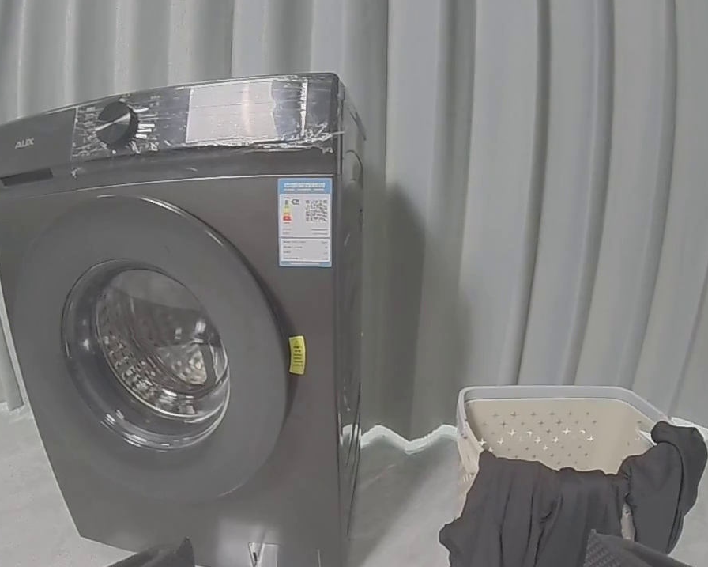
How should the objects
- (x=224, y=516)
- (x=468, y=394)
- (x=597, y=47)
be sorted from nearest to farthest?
(x=224, y=516), (x=468, y=394), (x=597, y=47)

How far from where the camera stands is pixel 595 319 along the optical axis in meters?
1.075

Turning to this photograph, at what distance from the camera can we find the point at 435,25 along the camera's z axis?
0.901 metres

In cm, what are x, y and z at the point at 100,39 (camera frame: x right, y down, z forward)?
(-72.9, -71.8, 101.0)

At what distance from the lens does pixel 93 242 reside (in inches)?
20.29

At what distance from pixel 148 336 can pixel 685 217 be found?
1358mm

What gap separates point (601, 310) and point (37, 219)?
1309mm

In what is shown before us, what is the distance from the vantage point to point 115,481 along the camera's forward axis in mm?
590

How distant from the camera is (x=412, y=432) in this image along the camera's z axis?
1119 mm

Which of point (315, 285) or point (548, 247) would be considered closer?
point (315, 285)

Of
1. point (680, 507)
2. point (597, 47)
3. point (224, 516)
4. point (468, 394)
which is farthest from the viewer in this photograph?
point (597, 47)

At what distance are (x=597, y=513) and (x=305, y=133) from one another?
0.631m

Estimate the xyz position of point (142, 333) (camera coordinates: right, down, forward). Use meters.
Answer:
(-0.358, 0.077, 0.652)

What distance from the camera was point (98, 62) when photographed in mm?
1023

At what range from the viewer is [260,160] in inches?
19.46

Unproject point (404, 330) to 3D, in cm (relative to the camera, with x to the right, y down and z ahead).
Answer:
(13.2, 12.3, 107.8)

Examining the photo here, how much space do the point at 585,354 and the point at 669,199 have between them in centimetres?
52.4

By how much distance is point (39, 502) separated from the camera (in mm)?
803

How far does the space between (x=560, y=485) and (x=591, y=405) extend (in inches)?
12.48

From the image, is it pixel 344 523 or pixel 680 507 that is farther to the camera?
pixel 344 523

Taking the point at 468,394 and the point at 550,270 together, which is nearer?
the point at 468,394

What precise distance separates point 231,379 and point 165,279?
184 millimetres

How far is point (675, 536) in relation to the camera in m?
0.460
